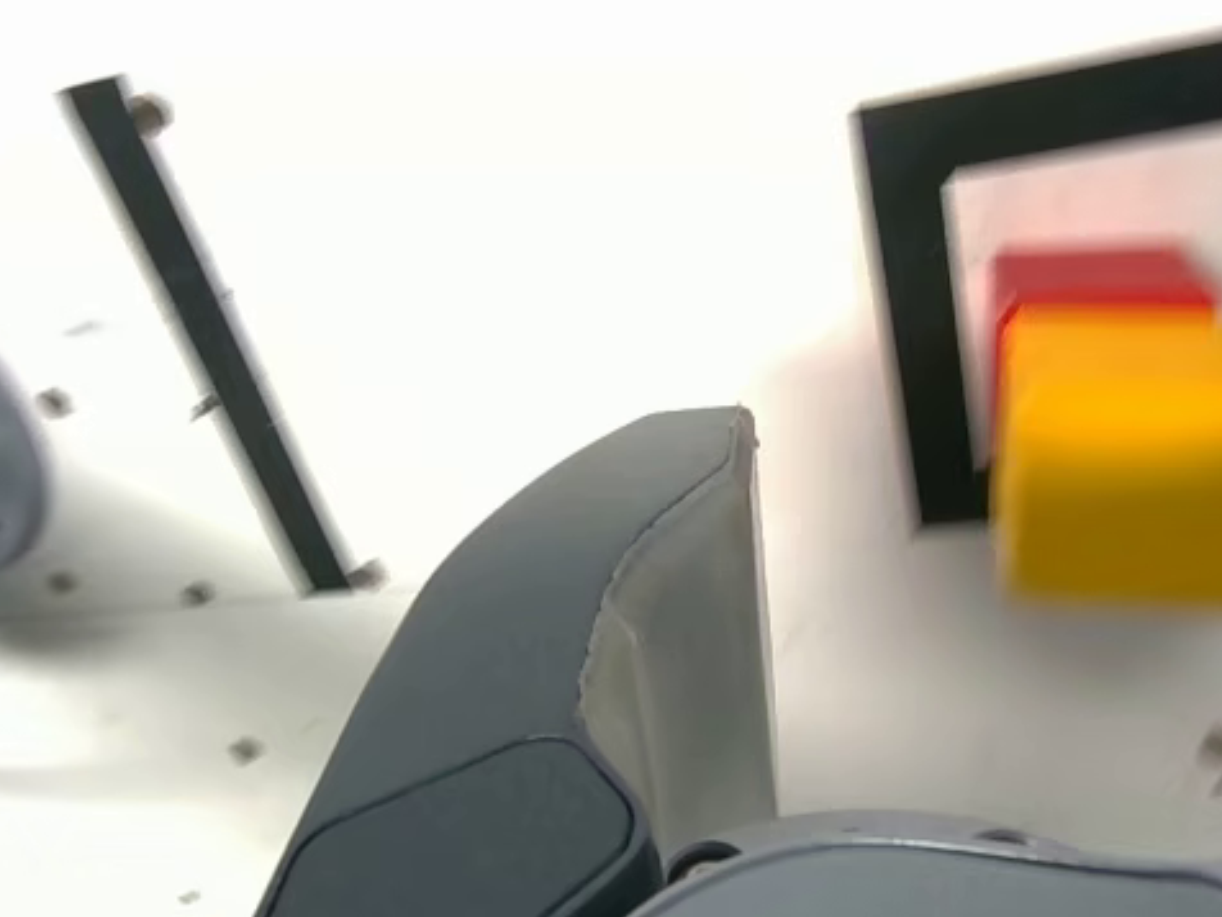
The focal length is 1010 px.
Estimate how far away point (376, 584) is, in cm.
30.3
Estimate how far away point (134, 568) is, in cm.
31.9
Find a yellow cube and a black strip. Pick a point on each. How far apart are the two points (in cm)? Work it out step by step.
Yellow cube: at (1146, 432), depth: about 15.5 cm
Black strip: at (129, 173), depth: about 25.2 cm
Difference in the image plane: about 23.0 cm
Depth difference = 25.2 - 15.5 = 9.7 cm
Distance = sqrt(difference in the image plane^2 + depth difference^2) = sqrt(23.0^2 + 9.7^2) = 25.0 cm
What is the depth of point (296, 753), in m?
0.35
